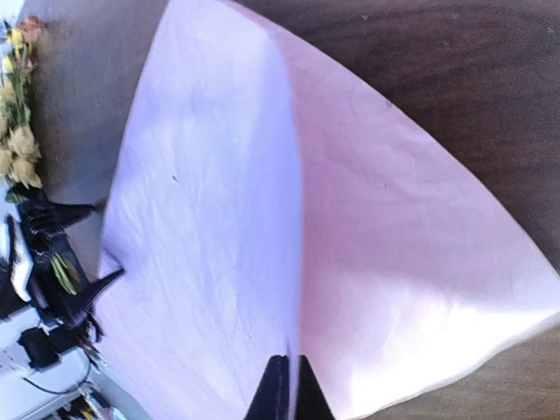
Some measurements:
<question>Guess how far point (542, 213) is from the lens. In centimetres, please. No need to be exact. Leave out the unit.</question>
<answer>9</answer>
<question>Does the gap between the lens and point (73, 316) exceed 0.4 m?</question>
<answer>nope</answer>
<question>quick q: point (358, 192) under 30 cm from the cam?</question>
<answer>yep</answer>
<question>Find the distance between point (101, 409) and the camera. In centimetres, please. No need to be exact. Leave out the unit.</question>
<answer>56</answer>
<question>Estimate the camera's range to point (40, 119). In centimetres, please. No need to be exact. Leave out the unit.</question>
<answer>34</answer>
